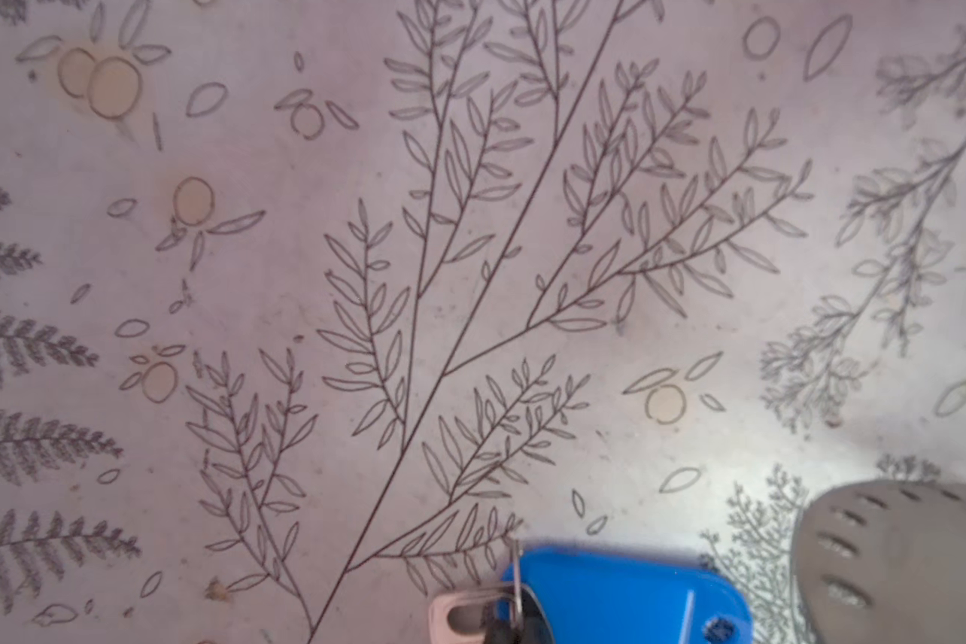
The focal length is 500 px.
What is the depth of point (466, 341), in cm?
9.7
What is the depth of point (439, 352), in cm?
9.7
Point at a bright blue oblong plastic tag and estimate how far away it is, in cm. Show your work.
Pixel: (647, 618)
Opposite edges: (537, 600), (751, 634)
Apparent size = √((751 − 537)² + (634 − 600)²) = 217 px
Physical size ≈ 4.2 cm
Distance = focal length × physical size ÷ apparent size = 500 × 4.2 ÷ 217 = 9.7 cm
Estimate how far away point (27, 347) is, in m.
0.102
